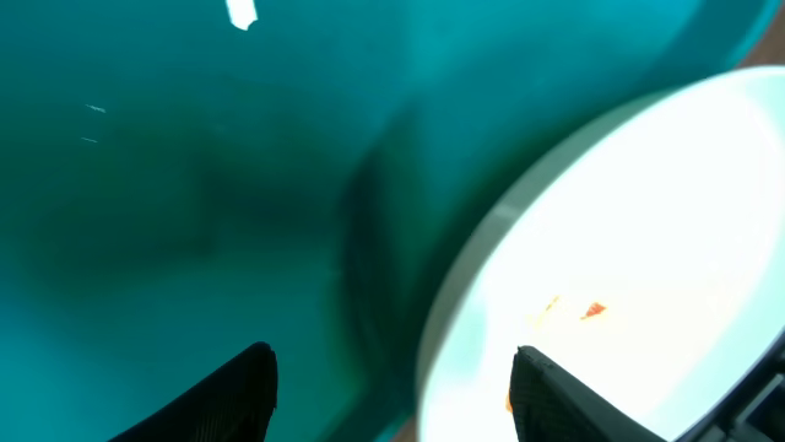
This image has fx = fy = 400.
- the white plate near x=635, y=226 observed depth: 14.8 centimetres
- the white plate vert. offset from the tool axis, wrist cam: 0.6 centimetres up
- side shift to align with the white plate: 9.1 centimetres right
